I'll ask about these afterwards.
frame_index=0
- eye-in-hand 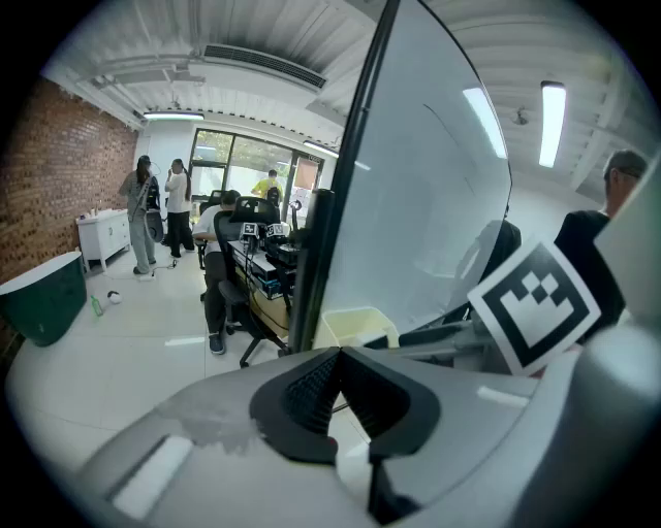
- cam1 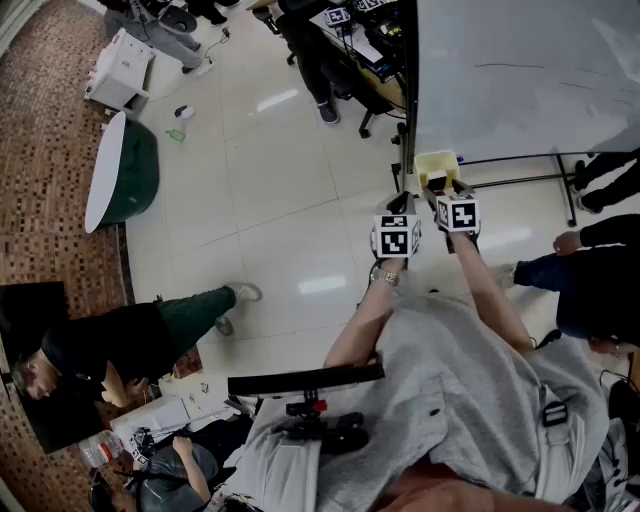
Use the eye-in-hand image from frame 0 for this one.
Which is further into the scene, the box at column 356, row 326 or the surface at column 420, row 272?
The surface at column 420, row 272
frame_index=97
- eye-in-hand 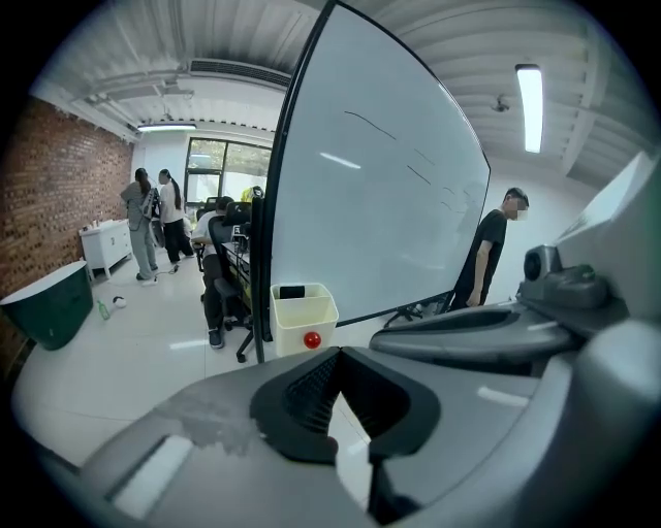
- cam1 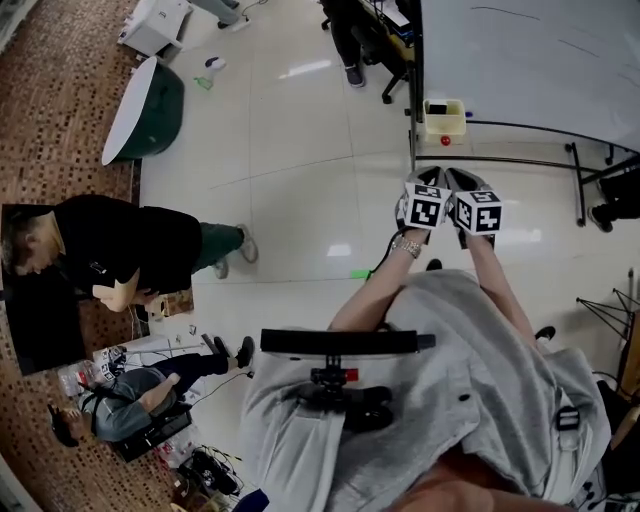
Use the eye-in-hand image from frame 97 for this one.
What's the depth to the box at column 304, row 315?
30.9 cm
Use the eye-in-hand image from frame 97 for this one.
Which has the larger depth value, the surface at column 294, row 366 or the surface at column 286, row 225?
The surface at column 286, row 225
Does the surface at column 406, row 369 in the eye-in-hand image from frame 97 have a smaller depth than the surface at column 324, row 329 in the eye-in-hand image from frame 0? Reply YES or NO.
YES
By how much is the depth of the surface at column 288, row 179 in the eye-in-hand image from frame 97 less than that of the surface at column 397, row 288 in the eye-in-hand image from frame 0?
6.9 cm
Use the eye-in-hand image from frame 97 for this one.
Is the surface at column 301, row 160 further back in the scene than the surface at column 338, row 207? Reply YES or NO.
NO
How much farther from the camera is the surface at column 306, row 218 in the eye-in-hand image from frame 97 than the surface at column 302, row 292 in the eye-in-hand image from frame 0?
7.9 cm
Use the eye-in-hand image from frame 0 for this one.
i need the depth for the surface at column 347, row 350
9.4 cm
